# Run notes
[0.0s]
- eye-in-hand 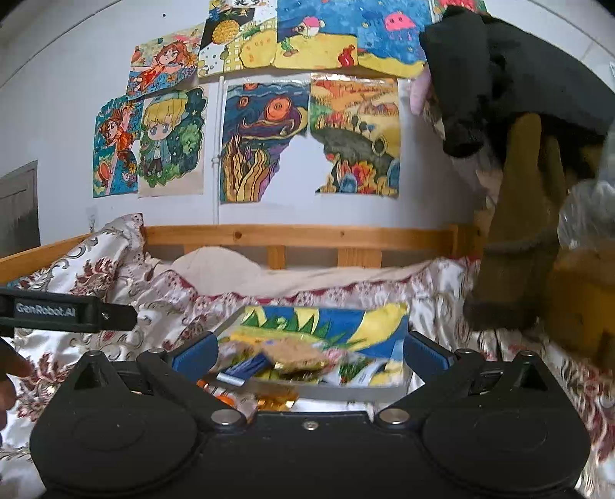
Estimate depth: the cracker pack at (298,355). About 0.427 m.
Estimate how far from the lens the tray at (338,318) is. About 0.588 m.
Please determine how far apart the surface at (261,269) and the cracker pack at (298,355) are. About 0.368 m.
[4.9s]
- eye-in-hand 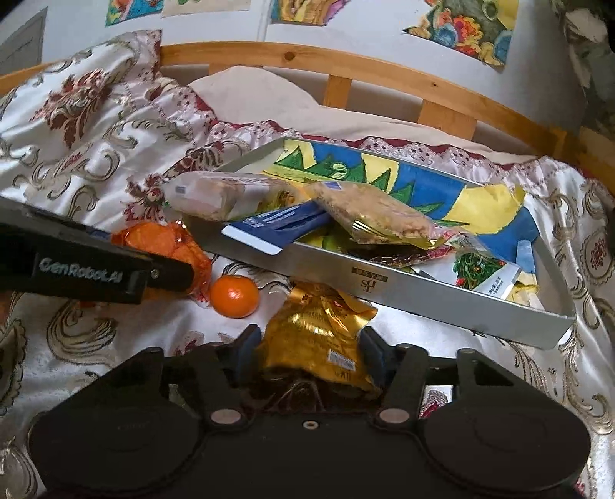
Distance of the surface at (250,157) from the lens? About 0.344 m.
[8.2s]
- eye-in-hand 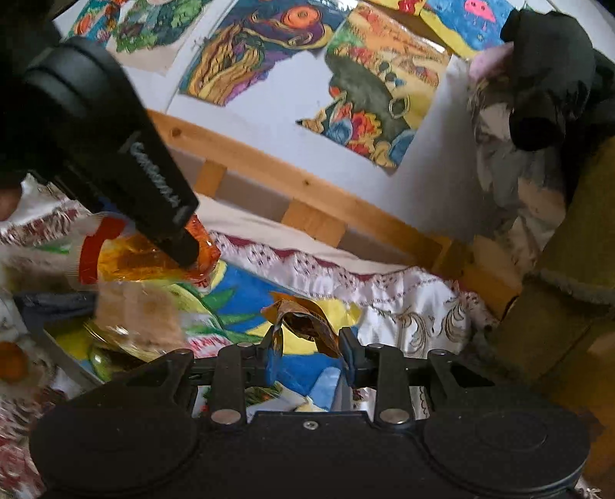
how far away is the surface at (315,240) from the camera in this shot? About 0.558 m.
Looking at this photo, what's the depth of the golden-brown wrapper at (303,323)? About 0.138 m.
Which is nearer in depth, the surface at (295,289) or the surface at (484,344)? The surface at (484,344).
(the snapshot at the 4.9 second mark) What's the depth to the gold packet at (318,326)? About 0.140 m.
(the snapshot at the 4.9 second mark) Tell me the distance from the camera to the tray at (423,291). About 0.175 m.
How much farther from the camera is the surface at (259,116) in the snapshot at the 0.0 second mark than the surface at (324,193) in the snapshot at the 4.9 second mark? 0.517 m.
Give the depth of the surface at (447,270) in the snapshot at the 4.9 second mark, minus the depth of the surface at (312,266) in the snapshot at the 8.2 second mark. -0.222 m.
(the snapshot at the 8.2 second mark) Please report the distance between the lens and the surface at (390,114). About 0.548 m.
